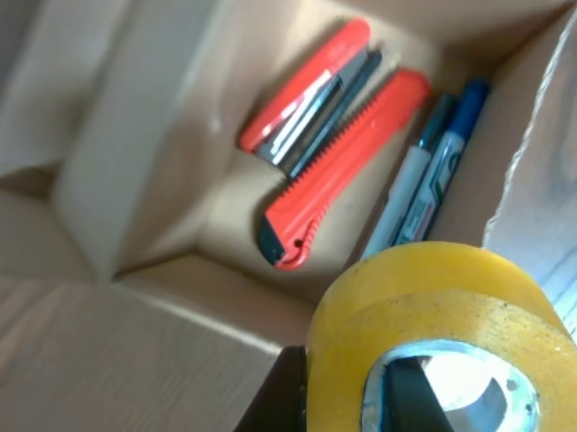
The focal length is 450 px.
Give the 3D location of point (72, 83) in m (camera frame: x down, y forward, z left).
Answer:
(-0.083, 0.296, 0.135)

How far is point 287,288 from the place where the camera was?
0.284 meters

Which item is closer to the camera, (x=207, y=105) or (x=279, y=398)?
(x=279, y=398)

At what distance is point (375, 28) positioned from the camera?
27.5cm

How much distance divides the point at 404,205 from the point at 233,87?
0.120 metres

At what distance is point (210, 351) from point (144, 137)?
14.6cm

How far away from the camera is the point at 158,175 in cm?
21.5

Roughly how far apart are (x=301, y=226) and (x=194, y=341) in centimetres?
10.1

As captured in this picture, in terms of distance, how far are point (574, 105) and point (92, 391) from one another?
1.166 feet

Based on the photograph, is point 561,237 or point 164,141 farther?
point 561,237

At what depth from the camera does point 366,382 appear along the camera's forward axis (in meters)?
0.074

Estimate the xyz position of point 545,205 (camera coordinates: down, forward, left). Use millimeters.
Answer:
(-7, 269, -163)

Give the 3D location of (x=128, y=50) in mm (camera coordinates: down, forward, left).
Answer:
(-98, 275, 94)

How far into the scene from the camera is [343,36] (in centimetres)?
27.0

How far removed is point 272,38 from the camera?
0.866 feet

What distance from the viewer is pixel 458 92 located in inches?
10.65

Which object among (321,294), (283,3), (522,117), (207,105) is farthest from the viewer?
(321,294)

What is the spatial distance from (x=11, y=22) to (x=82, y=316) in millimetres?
190

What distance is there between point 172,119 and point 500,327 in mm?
171

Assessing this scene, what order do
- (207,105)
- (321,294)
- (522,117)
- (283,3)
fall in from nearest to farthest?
(522,117), (207,105), (283,3), (321,294)

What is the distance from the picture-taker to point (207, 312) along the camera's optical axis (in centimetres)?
22.8

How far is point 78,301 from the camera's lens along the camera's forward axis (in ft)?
0.979

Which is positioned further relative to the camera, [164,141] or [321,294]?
[321,294]
